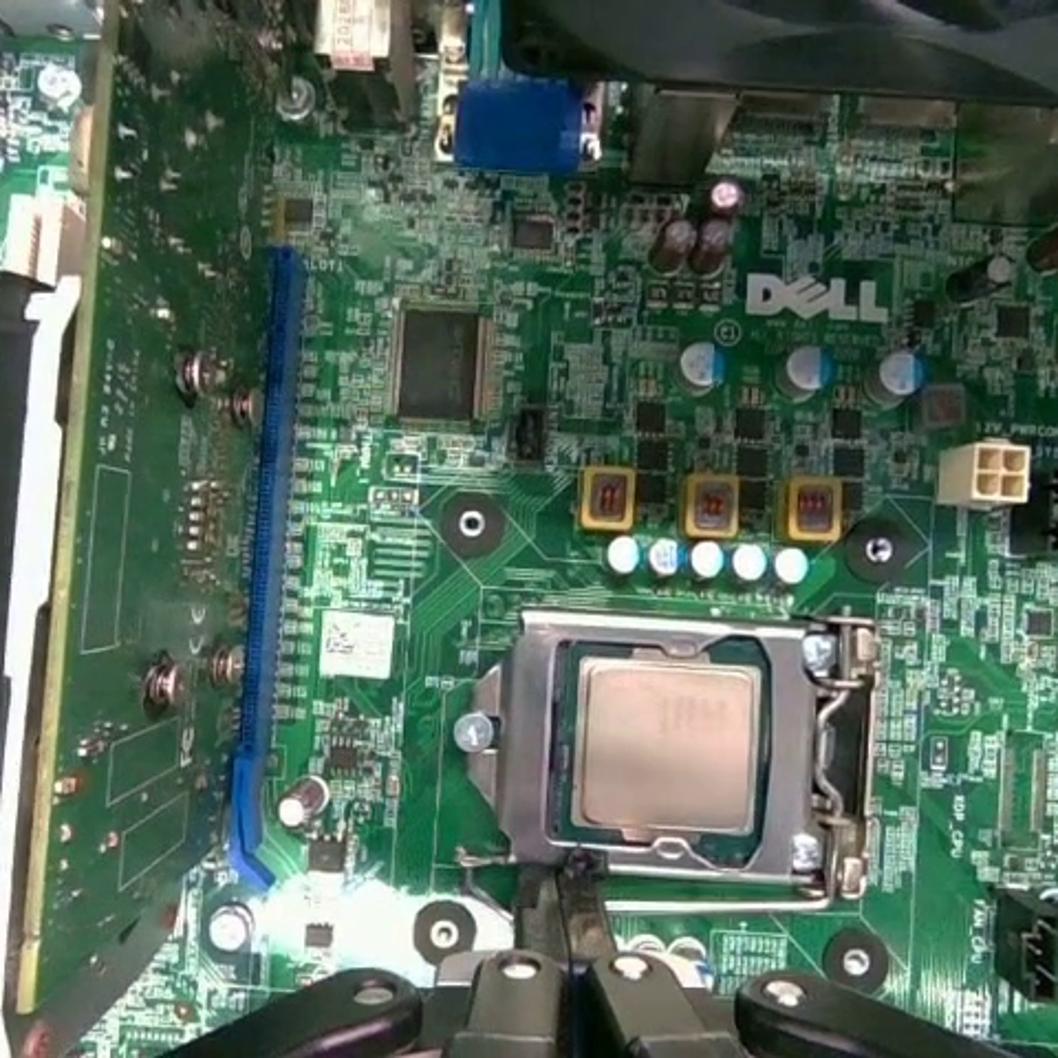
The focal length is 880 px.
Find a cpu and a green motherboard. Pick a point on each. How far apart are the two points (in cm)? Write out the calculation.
Cpu: at (668, 743), depth ≈ 15.5 cm
Green motherboard: at (523, 439), depth ≈ 15.8 cm
Difference across the image ≈ 6.0 cm
Depth difference = 15.8 − 15.5 = 0.3 cm
Total distance = √(difference across the image² + depth difference²) = √(6.0² + 0.3²) = 6.0 cm
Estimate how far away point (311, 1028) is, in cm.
8.4
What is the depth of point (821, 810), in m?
0.158
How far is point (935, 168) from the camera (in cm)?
16.4
